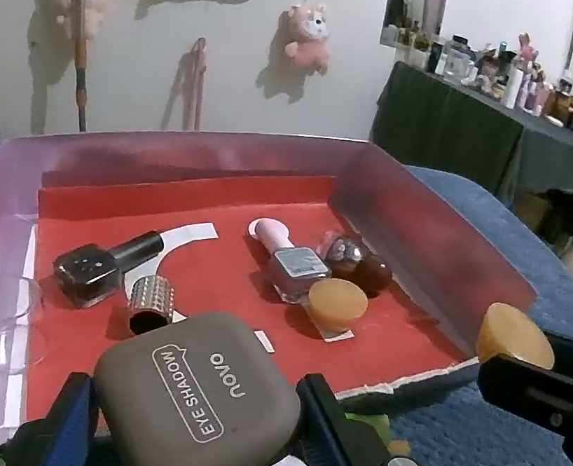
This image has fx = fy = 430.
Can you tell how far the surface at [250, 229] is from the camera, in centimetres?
approx. 34.5 cm

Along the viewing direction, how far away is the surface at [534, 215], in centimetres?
approx. 184.1 cm

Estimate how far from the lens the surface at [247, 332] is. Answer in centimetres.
approx. 12.0 cm

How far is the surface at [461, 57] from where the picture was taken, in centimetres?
approx. 147.3 cm

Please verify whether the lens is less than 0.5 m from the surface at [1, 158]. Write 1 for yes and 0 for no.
1

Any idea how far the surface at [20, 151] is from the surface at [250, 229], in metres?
approx. 0.191 m

